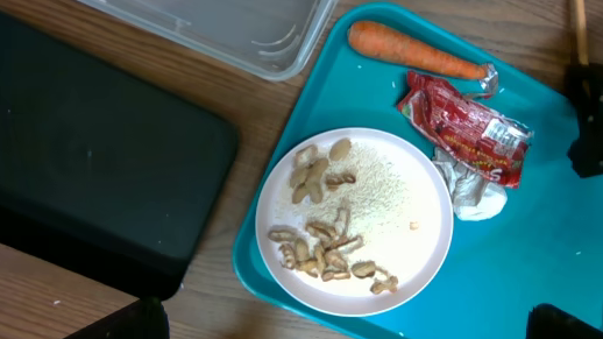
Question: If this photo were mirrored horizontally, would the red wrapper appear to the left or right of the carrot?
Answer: left

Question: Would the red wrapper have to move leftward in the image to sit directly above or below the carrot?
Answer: yes

